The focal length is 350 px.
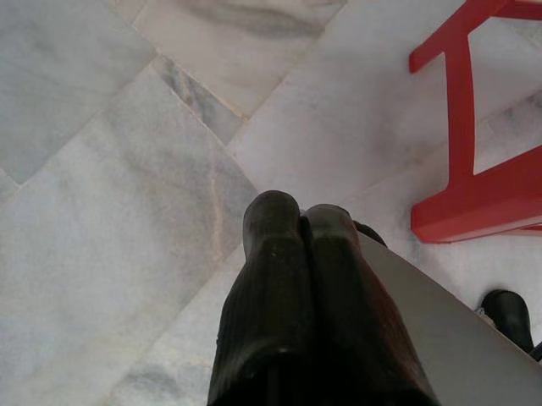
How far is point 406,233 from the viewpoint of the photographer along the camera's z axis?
0.54 m

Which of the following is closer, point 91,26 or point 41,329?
point 41,329

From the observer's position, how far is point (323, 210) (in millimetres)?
88

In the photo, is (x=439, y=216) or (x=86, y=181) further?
(x=86, y=181)

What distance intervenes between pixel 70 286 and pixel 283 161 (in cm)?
38.8

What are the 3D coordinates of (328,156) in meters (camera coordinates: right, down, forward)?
(0.089, -0.076, 0.558)

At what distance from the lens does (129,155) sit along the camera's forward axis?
562 mm

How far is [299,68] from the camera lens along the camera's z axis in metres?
0.58

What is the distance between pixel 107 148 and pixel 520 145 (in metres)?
0.69

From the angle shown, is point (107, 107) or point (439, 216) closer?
point (439, 216)

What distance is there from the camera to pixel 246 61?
22.97 inches

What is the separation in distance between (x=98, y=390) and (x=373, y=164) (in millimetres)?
553

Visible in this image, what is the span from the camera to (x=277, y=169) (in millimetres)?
555

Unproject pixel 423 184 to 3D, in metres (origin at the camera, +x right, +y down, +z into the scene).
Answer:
(0.244, -0.029, 0.552)

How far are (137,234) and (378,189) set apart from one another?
15.47 inches

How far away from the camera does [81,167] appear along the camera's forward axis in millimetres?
559

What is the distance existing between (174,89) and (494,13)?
0.47m

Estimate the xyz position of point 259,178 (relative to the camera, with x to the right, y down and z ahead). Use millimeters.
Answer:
(-23, -40, 554)

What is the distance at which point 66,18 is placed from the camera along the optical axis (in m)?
0.59

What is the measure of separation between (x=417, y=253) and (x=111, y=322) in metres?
0.49

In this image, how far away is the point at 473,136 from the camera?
1.362 ft
